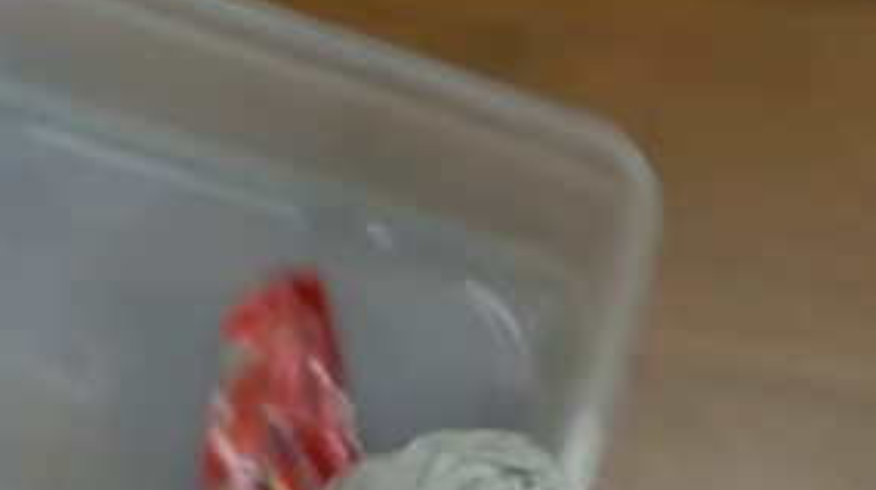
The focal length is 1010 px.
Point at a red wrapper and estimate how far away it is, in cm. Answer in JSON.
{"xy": [279, 448], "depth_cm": 30.0}
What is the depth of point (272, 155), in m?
0.35
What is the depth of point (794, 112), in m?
0.38
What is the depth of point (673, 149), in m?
0.38
